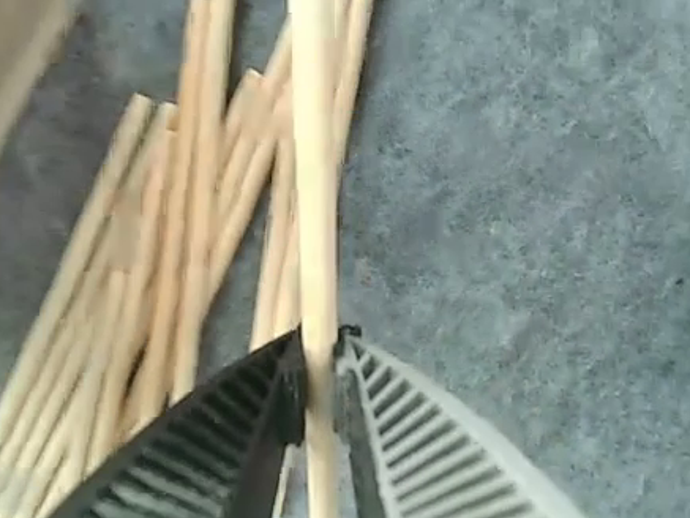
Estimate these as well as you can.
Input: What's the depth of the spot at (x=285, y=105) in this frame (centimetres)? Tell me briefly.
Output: It's 18.5 cm away.
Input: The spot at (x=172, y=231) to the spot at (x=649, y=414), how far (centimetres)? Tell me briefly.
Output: Straight line: 13.9 cm.
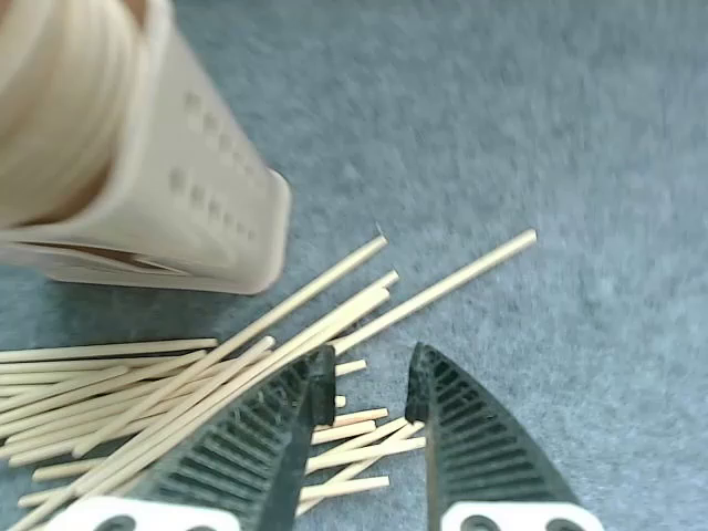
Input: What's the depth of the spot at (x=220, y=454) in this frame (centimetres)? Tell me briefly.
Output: It's 8.9 cm away.
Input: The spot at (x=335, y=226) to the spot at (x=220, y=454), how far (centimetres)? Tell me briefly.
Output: Straight line: 19.8 cm.
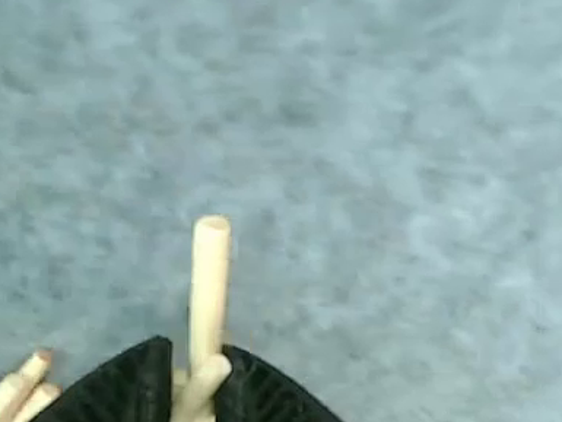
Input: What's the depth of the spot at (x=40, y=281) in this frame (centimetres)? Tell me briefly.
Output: It's 11.6 cm away.
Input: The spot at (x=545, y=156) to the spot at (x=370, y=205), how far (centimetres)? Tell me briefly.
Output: Straight line: 3.1 cm.
